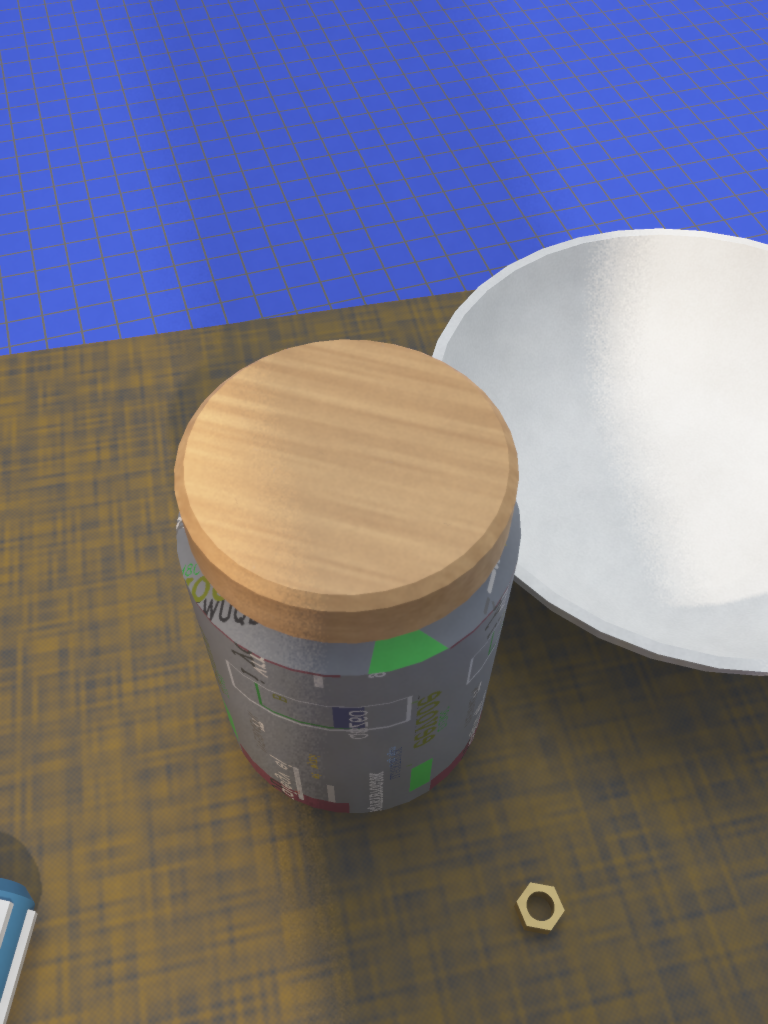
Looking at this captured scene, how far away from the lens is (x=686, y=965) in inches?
8.38

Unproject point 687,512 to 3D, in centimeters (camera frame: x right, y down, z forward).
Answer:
(9.2, 0.0, 28.1)

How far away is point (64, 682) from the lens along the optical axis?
0.252 meters

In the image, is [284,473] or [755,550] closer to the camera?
[284,473]

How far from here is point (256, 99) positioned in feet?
1.366

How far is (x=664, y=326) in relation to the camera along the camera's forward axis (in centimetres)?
30.5

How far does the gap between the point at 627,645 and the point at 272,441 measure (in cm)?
10.0

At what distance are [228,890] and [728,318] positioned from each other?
0.227m

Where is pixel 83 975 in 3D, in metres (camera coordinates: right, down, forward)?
(-0.068, 0.105, 0.210)

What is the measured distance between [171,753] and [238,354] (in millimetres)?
144

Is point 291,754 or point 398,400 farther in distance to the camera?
point 291,754

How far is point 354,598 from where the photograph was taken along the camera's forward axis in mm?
150

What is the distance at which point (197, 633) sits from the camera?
261 millimetres

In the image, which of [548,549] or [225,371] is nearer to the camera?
[548,549]

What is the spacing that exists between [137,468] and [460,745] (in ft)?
0.455

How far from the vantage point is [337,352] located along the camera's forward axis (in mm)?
181

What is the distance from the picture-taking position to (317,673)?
16.3 centimetres
